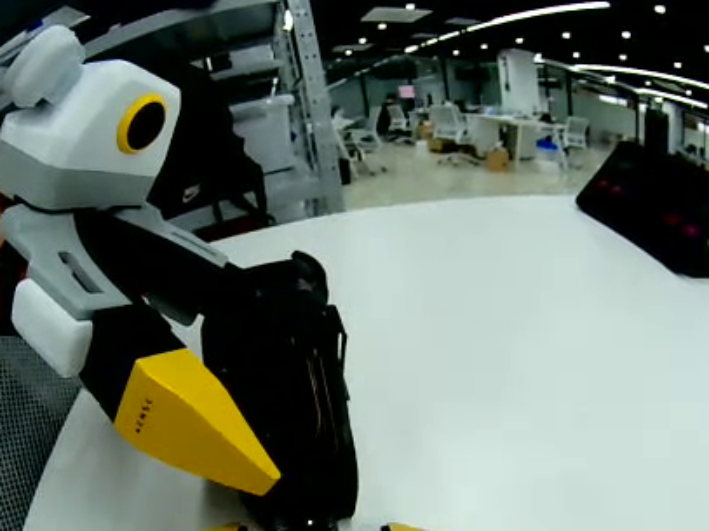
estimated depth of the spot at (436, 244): 36 centimetres
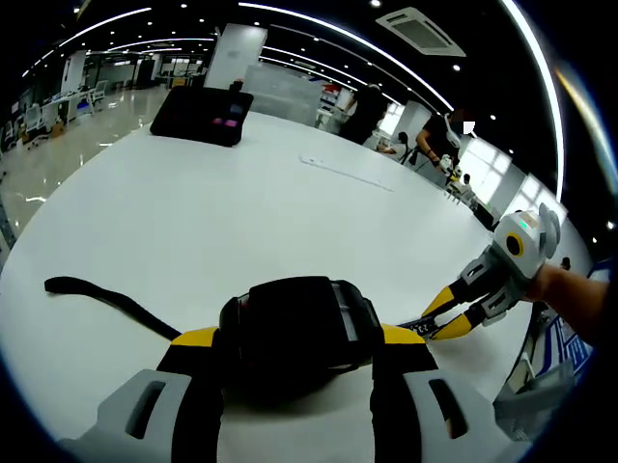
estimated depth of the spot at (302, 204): 31 centimetres
